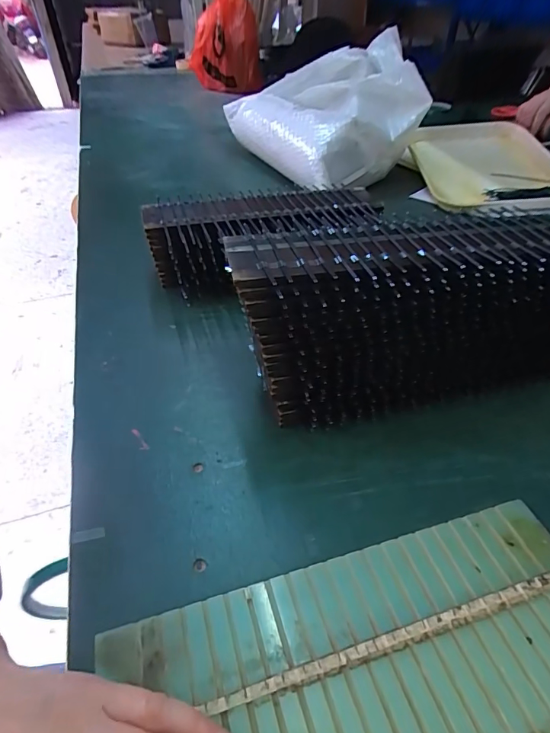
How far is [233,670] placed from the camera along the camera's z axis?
21.2cm

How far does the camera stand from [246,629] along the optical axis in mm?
226

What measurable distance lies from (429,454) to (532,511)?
0.239 ft

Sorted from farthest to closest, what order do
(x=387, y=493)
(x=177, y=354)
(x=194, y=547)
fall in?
(x=177, y=354)
(x=387, y=493)
(x=194, y=547)

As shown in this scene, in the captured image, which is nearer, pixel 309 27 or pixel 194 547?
pixel 194 547

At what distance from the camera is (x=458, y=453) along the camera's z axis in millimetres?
317

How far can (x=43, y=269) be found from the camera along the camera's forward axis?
1942 millimetres

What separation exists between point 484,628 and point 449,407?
16.7 centimetres

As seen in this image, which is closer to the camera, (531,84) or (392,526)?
(392,526)

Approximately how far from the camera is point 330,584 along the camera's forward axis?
0.24m

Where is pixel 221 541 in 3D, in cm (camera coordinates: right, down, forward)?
(-3.4, 10.9, 26.5)

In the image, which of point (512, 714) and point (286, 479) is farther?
point (286, 479)

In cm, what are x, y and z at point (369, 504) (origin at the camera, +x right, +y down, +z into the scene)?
(6.3, 9.2, 28.6)

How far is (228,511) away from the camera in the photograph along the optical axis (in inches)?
11.08

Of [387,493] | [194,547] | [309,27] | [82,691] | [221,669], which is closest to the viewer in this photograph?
[82,691]

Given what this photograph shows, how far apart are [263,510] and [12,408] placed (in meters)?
1.32

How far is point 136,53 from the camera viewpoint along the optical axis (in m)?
1.84

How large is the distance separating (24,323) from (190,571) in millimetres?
1678

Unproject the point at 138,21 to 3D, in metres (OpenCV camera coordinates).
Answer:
(-0.547, -1.379, 1.701)

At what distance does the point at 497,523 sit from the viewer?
0.27 meters

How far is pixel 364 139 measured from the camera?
64.4 cm

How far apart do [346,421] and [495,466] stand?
11.1 cm

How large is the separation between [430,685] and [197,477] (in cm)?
17.8
